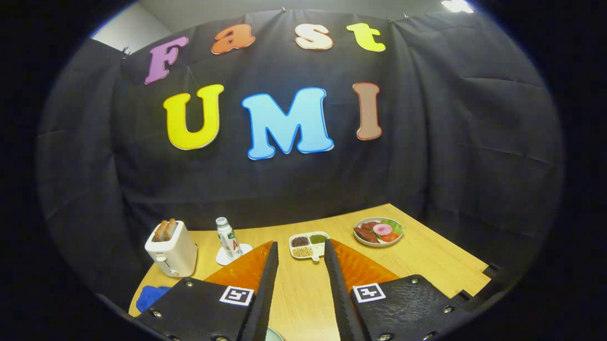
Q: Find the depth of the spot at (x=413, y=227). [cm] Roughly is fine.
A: Somewhere near 65 centimeters.
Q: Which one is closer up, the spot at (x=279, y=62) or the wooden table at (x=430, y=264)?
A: The wooden table at (x=430, y=264) is nearer the lens.
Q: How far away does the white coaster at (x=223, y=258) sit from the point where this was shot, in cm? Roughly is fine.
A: It's 50 centimeters away.
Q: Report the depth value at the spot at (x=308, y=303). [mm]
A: The camera is 335 millimeters from the spot at (x=308, y=303).
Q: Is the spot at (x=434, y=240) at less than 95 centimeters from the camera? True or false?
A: true
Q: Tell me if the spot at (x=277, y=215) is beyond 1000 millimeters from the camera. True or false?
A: false
